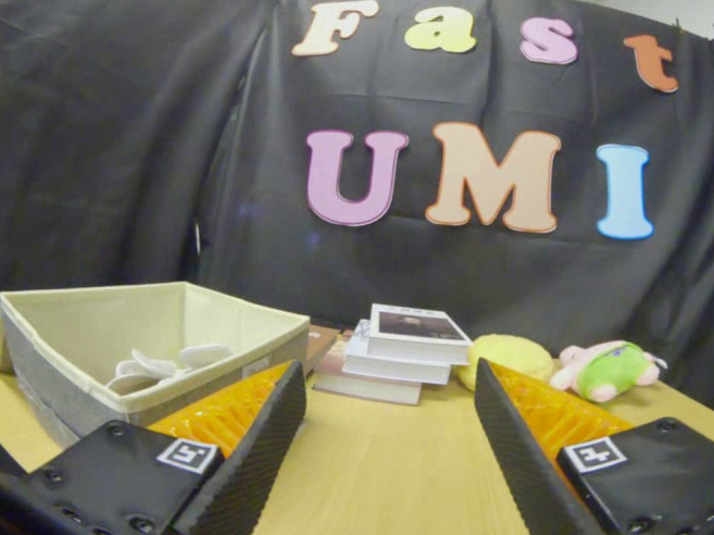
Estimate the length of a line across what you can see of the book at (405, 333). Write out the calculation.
Physical span: about 16.7 cm
Endpoints: (368, 329), (470, 341)
Span in pixels = sqrt((470 - 368)^2 + (341 - 329)^2) = 103 px
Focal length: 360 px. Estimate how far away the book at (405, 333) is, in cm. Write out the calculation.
Depth = focal length * physical span / span in pixels = 360 * 16.7 / 103 = 58.4 cm
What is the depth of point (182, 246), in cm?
91.8
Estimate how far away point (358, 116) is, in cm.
98.6
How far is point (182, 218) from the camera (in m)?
0.910
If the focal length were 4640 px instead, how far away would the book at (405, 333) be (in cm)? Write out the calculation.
Depth = focal length * physical span / span in pixels = 4640 * 16.7 / 103 = 752.3 cm
